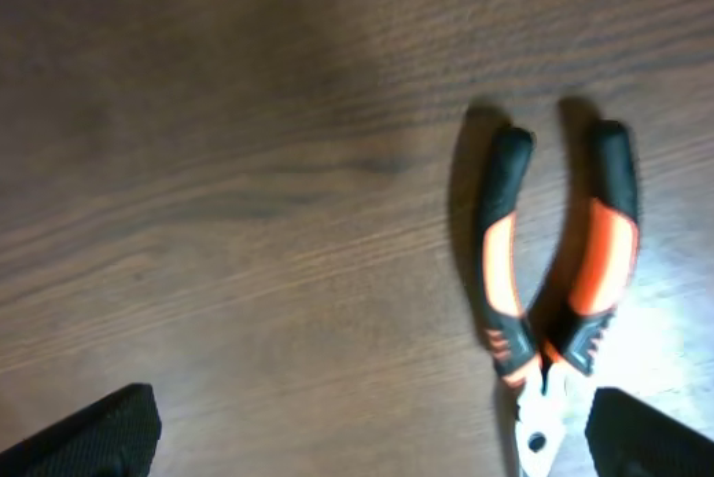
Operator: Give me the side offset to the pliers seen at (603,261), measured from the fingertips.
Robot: 7.6 centimeters right.
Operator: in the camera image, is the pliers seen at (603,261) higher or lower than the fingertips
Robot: Higher.
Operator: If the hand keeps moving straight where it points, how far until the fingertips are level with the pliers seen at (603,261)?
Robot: 5.9 centimeters.
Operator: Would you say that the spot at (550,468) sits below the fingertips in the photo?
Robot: Yes.
